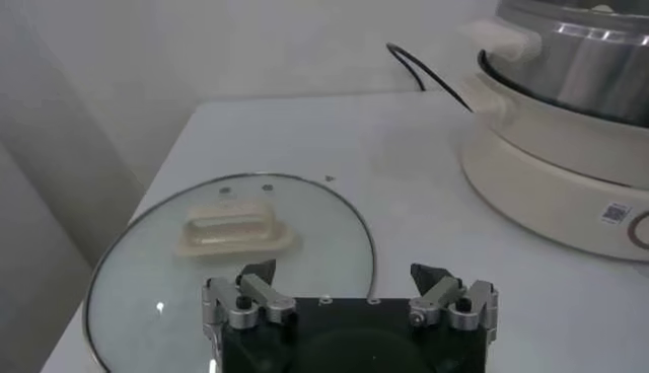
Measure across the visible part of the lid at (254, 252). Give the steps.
Real size ≈ 27.6 cm
Opposite edges: (86, 333), (352, 206)
Size in the image = √((352 − 86)² + (333 − 206)²) = 295 px
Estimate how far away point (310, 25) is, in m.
0.569
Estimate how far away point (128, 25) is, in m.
0.552
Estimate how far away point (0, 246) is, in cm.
54.2
